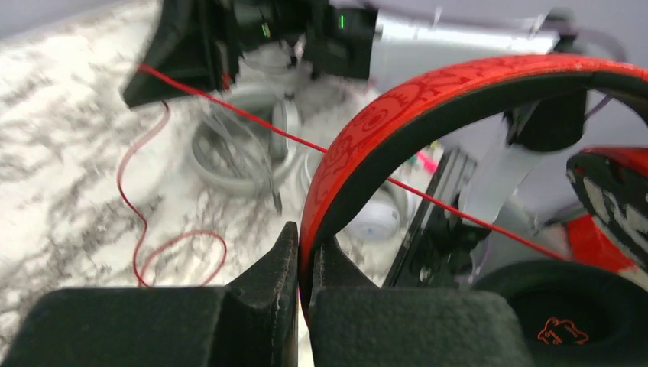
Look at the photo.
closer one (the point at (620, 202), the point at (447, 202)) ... The point at (620, 202)
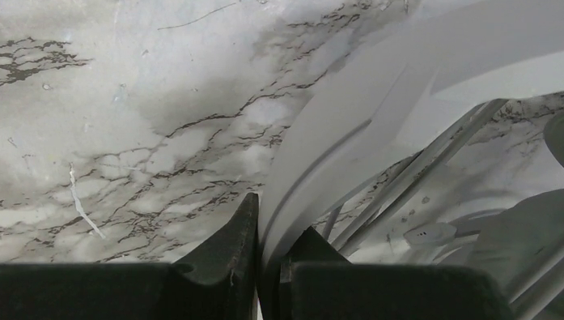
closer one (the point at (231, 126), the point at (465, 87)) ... The point at (465, 87)
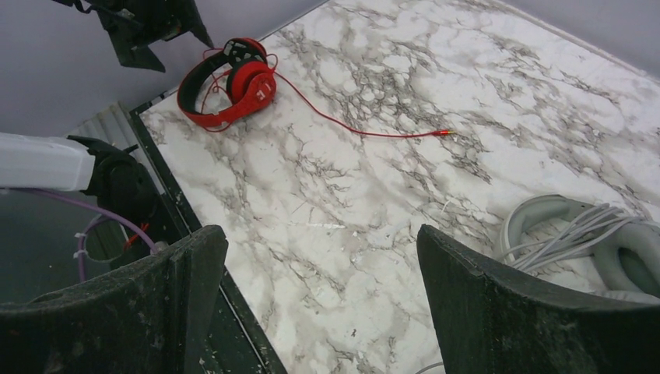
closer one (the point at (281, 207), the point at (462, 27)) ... The point at (281, 207)
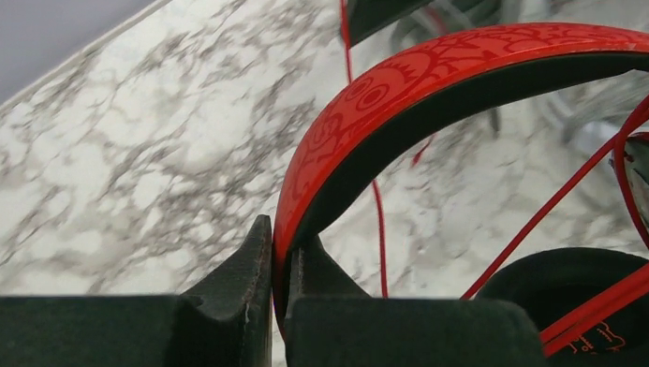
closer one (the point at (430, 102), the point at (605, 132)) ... The point at (430, 102)
